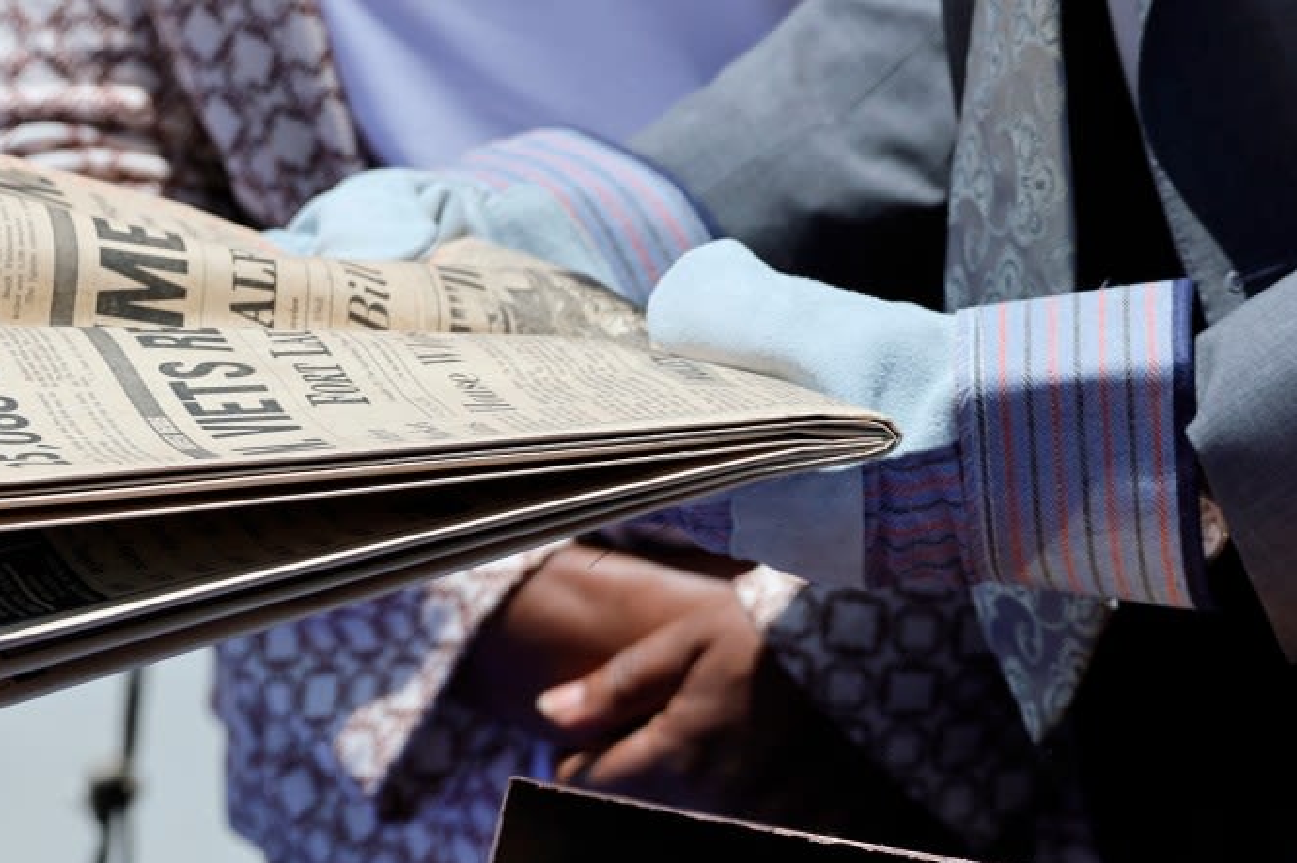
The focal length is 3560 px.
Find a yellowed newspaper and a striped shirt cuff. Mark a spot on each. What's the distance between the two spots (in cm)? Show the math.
Yellowed newspaper: at (156, 389), depth ~ 108.7 cm
Striped shirt cuff: at (1082, 444), depth ~ 120.9 cm
Difference in the image plane ~ 29.9 cm
Depth difference = 120.9 - 108.7 = 12.2 cm
Total distance = sqrt(difference in the image plane**2 + depth difference**2) = sqrt(29.9**2 + 12.2**2) = 32.3 cm
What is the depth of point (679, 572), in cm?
150.6
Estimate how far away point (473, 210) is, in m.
1.40
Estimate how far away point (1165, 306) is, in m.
1.21
